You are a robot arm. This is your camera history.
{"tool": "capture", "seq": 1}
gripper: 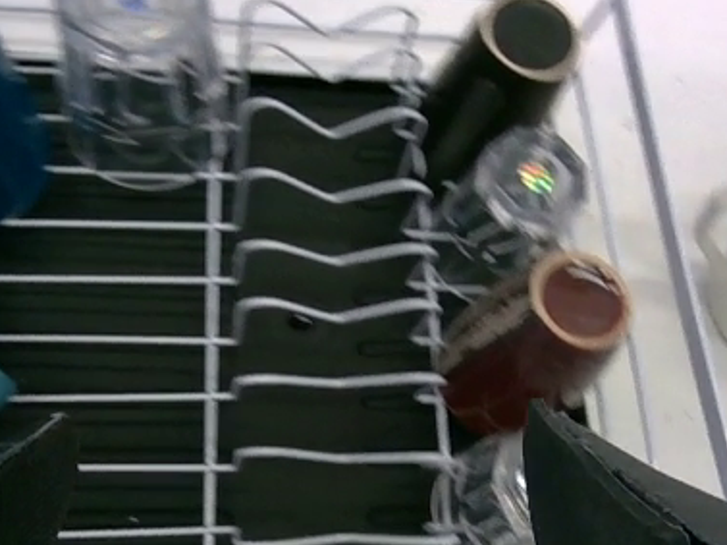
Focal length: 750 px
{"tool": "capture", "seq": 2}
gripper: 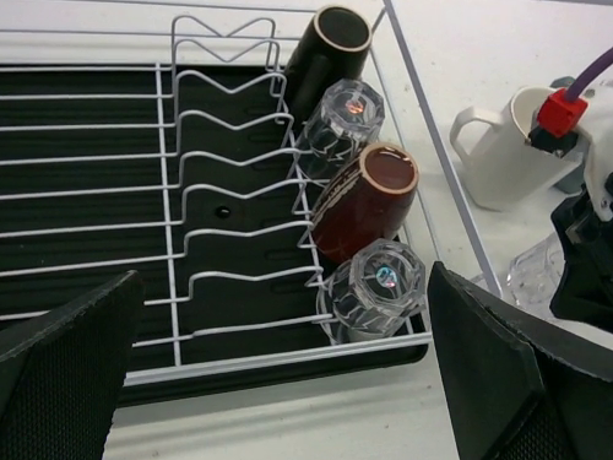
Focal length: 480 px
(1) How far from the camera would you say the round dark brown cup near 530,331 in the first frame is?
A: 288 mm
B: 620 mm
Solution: A: 288 mm
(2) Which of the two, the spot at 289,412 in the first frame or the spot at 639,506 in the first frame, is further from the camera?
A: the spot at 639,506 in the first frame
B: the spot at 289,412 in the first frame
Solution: B: the spot at 289,412 in the first frame
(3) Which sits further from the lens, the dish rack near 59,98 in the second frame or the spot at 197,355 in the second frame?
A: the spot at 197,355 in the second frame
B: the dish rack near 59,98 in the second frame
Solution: B: the dish rack near 59,98 in the second frame
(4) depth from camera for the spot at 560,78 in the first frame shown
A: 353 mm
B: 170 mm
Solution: A: 353 mm
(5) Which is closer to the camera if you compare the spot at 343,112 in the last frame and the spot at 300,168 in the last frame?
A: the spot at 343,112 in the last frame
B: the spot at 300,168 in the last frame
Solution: A: the spot at 343,112 in the last frame
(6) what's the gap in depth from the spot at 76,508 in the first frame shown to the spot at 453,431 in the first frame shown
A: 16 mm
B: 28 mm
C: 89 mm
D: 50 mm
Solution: D: 50 mm
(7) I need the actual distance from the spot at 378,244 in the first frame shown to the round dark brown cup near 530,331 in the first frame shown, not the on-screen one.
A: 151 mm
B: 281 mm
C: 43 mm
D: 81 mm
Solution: A: 151 mm
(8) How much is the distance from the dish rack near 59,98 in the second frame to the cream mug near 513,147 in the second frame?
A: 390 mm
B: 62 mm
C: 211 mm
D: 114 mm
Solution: A: 390 mm
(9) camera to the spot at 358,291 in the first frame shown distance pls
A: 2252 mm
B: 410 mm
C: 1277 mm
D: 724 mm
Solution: B: 410 mm
